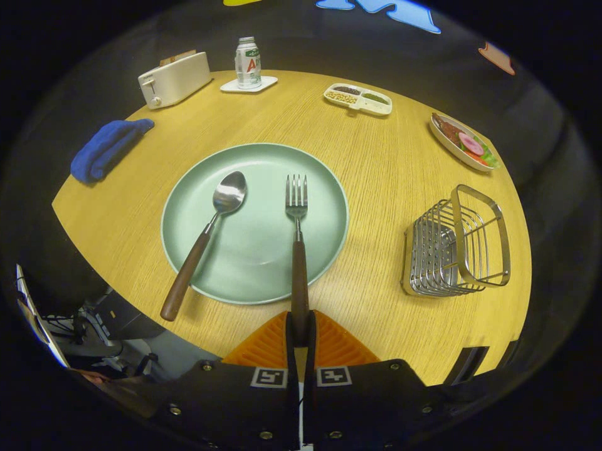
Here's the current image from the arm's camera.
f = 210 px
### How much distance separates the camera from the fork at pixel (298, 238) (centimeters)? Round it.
~20cm

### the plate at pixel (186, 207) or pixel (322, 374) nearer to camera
Pixel (322, 374)

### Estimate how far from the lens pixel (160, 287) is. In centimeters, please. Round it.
~19cm

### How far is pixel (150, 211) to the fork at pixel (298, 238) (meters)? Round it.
~0.22m

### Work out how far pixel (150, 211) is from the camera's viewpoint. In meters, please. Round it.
~0.24m

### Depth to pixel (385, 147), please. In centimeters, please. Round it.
~31cm

